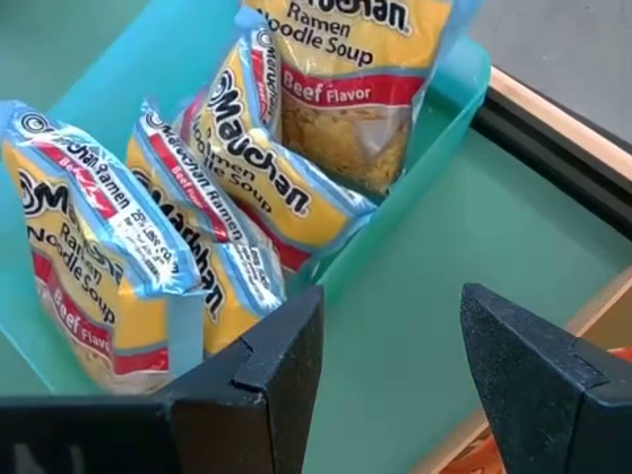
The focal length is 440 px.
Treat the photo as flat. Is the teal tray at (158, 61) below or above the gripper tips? above
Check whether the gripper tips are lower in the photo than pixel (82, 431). no
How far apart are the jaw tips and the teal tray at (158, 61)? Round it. roughly 0.23 m
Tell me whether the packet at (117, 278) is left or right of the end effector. left
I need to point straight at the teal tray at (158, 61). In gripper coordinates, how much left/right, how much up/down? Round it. left by 0.13 m, then up by 0.06 m
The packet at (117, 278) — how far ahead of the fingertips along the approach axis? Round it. roughly 0.06 m
